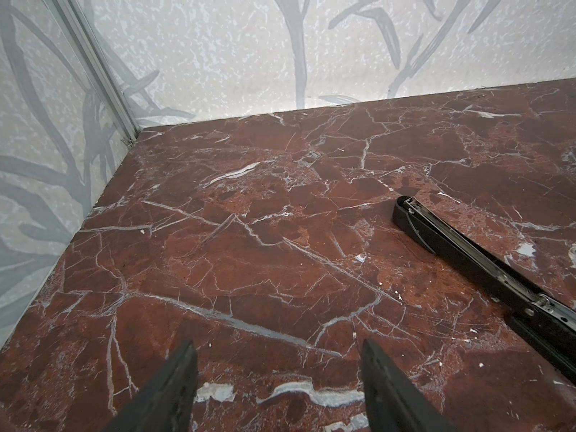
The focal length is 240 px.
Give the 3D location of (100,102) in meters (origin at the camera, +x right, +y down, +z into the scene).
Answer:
(-0.380, -0.215, 0.472)

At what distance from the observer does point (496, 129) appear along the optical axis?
422 millimetres

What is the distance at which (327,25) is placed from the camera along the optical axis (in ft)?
1.515

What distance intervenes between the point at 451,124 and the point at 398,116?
0.289 feet

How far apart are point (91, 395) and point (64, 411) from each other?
0.068 ft

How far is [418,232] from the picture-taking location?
27.4cm

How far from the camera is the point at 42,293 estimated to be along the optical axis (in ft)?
0.870

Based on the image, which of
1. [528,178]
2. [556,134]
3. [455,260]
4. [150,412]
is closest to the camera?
[150,412]

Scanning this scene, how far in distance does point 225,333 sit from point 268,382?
5.6 cm

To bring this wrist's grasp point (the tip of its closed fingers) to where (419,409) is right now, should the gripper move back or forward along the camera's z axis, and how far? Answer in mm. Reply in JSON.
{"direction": "back", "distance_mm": 31}

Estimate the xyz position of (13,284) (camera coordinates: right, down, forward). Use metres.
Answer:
(-0.352, 0.083, 0.296)

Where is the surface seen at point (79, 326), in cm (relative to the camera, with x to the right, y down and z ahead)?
(-21.3, 10.6, 23.8)

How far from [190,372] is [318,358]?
151mm

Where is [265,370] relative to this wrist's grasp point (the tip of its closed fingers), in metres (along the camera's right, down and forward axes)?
(-0.015, 0.073, 0.112)

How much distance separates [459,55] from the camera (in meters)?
0.518

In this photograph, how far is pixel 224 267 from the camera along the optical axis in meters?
0.275

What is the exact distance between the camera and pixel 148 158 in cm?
43.6

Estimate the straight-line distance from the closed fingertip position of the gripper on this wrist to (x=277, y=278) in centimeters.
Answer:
16.9

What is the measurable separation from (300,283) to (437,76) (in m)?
0.548

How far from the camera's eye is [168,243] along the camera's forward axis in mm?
303

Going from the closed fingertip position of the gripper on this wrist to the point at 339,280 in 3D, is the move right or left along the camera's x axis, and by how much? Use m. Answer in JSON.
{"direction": "right", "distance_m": 0.058}

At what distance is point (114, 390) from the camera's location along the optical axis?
0.201 meters

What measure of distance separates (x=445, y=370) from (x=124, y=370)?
273 mm

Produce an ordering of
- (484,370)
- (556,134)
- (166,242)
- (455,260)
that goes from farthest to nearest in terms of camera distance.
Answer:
1. (556,134)
2. (166,242)
3. (455,260)
4. (484,370)

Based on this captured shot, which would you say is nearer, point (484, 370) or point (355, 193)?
point (484, 370)

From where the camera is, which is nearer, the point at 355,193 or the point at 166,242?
the point at 166,242
